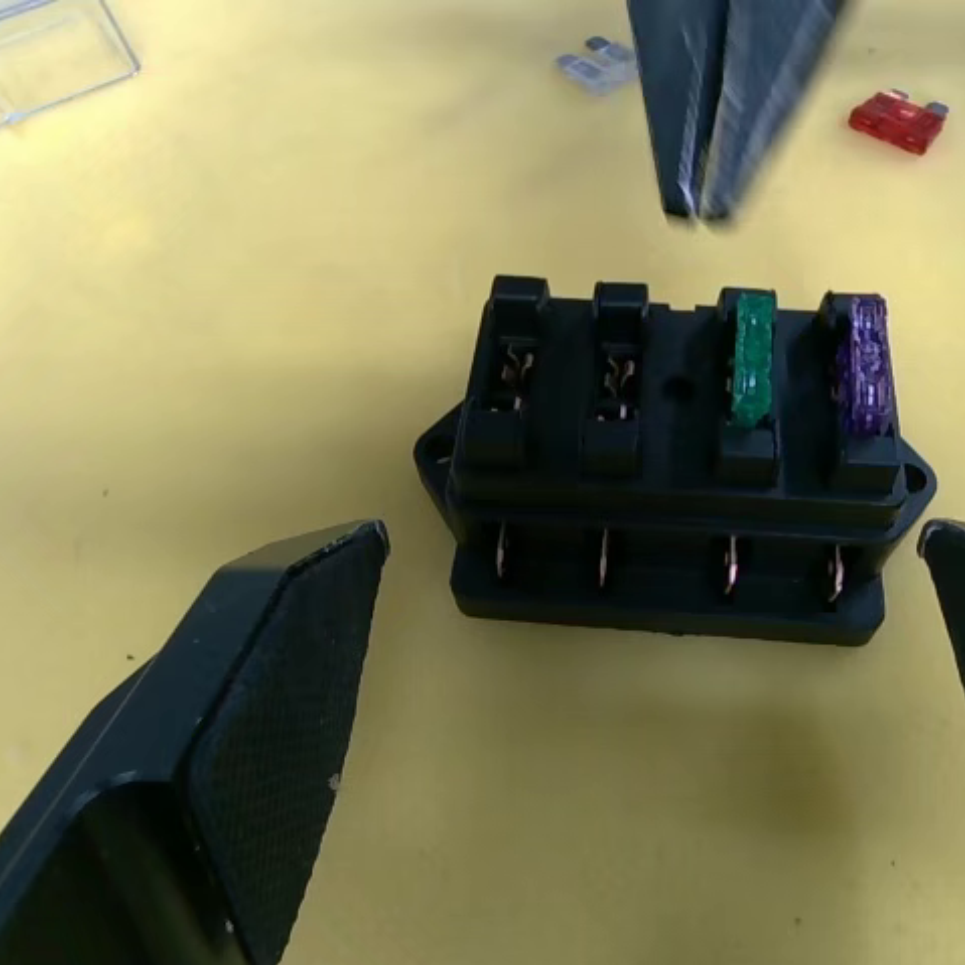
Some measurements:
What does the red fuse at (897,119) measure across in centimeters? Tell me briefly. Roughly 1.7 centimetres.
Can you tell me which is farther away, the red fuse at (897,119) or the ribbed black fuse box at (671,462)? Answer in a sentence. The farther one is the red fuse.
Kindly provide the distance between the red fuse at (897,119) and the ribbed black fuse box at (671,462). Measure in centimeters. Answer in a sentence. It's about 11.5 centimetres.
